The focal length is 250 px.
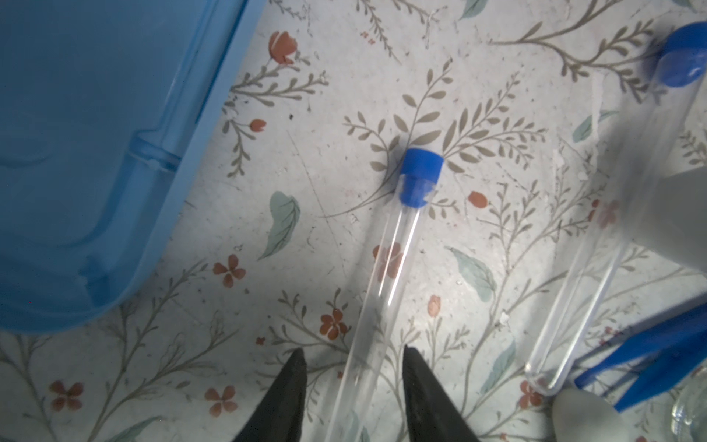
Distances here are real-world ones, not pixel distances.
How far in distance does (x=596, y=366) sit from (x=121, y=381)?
0.712ft

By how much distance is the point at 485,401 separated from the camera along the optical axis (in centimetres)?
12.1

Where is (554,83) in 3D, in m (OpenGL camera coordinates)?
(0.089, 0.058, -0.111)

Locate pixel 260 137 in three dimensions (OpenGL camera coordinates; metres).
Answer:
(-0.039, 0.032, -0.102)

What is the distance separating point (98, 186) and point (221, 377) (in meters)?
0.087

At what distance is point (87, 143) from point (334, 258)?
0.332ft

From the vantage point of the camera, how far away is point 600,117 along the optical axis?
0.374 ft

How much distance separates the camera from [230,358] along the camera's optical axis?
10.8 centimetres

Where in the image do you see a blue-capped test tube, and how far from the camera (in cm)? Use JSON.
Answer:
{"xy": [398, 245], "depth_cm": 11.1}

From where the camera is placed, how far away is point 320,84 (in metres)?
0.102

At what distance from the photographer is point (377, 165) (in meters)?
0.107

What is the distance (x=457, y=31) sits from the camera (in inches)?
4.15

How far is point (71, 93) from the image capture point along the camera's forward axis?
90 millimetres

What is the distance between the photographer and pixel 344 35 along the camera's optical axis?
0.333ft

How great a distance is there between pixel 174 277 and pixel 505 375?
0.157m
